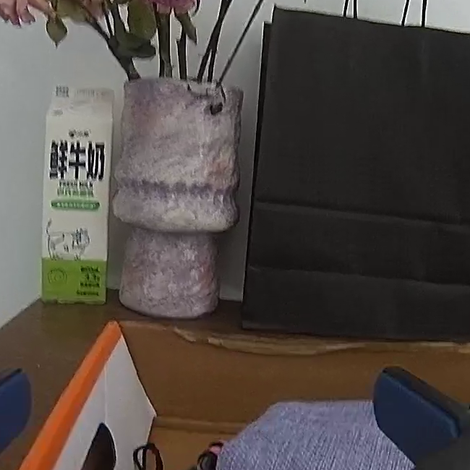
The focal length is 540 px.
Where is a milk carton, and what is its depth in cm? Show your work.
Location: (77, 196)
Endpoints: (42, 194), (109, 196)
Apparent size = sqrt((109 - 42)^2 + (196 - 194)^2) = 67 px
True size: about 7.1 cm
Distance = focal length * true size / apparent size = 540 * 7.1 / 67 = 57.2 cm
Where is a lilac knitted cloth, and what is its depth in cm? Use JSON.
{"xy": [309, 456], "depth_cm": 20.3}
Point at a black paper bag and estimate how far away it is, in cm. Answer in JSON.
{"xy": [377, 181], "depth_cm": 51.2}
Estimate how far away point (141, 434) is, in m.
0.300
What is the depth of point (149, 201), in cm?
52.4
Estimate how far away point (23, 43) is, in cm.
62.9
